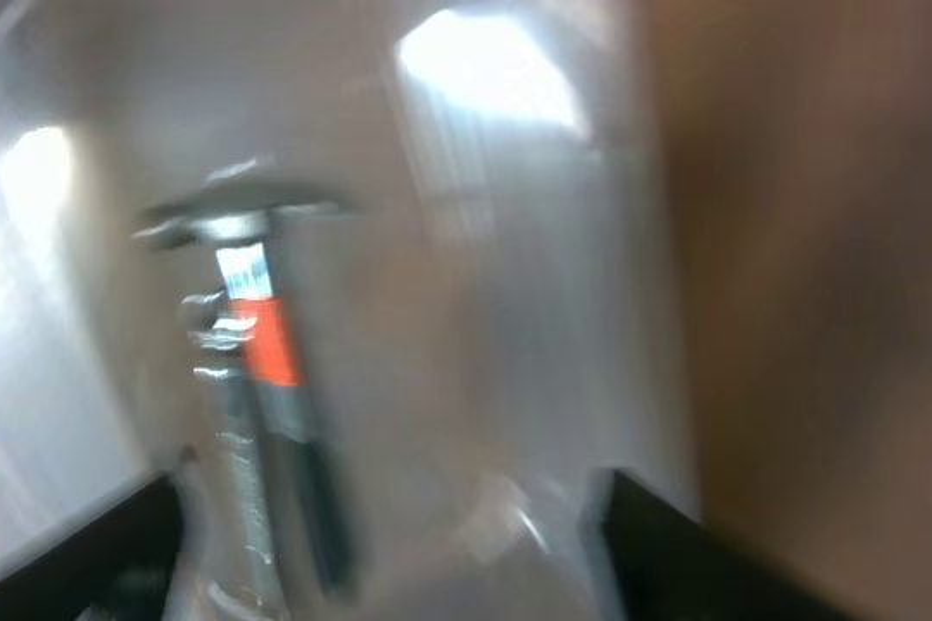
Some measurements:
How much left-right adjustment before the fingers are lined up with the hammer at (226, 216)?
It's 0.066 m left.
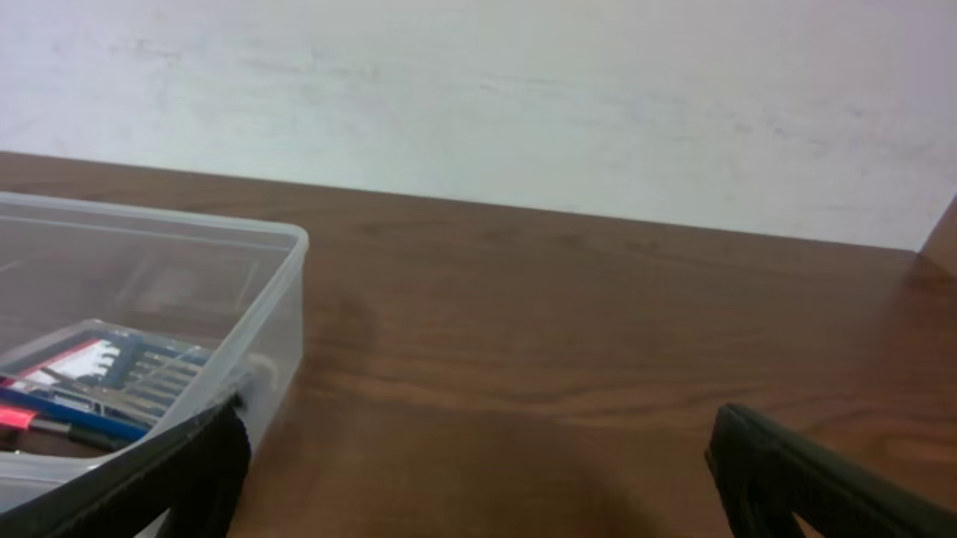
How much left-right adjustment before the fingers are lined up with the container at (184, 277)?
It's 0.203 m left.
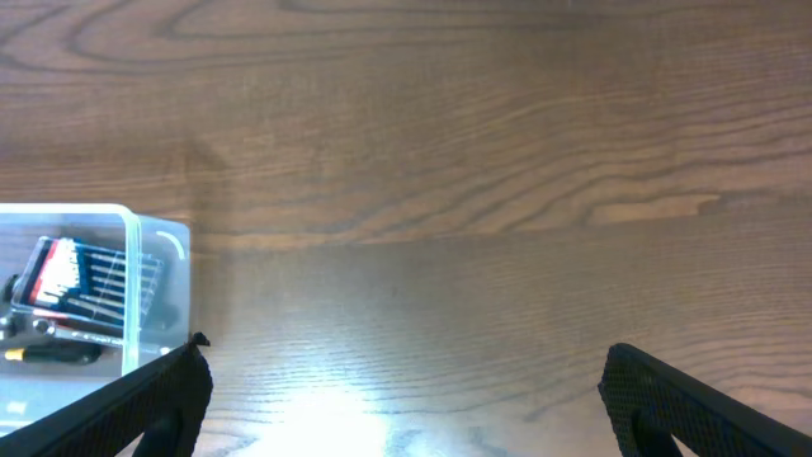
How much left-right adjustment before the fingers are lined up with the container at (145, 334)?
It's 0.225 m left.
